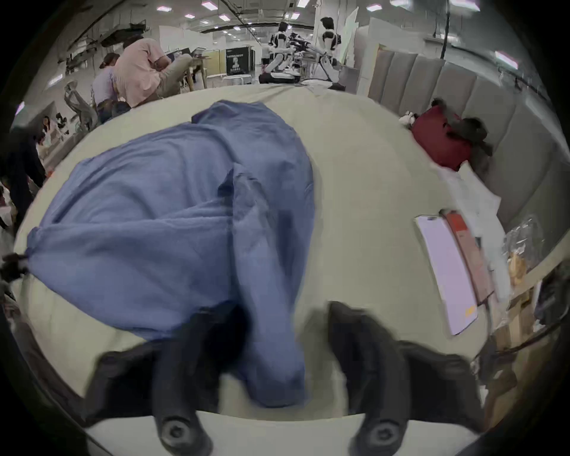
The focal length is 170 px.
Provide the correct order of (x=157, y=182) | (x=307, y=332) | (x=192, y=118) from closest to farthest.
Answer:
(x=307, y=332) → (x=157, y=182) → (x=192, y=118)

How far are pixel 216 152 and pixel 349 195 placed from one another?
17.2 cm

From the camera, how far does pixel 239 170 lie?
5.40 inches

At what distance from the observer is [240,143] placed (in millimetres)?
198

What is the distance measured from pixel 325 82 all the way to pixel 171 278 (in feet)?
9.769

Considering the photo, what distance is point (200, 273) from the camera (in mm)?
108

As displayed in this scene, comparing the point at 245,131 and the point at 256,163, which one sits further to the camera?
the point at 245,131

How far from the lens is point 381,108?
54.8cm

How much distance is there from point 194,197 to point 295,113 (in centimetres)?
32.3

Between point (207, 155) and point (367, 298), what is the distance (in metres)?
0.231

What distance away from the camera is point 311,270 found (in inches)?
5.15

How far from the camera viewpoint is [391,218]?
170mm

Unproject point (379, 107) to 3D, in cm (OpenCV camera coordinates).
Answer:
(43.0, -54.7, 55.8)

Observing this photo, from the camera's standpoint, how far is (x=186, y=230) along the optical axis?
0.115 meters

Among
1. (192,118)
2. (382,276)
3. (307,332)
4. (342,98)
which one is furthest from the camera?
(342,98)

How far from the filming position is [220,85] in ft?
6.088

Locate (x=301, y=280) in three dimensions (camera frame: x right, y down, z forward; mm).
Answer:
(12, 39, 123)

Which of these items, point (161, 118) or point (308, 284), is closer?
point (308, 284)

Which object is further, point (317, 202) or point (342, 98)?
point (342, 98)

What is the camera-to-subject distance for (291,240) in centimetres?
13.1

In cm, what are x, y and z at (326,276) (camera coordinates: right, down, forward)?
(3.3, 3.8, 12.9)

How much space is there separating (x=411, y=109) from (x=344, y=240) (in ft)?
2.404
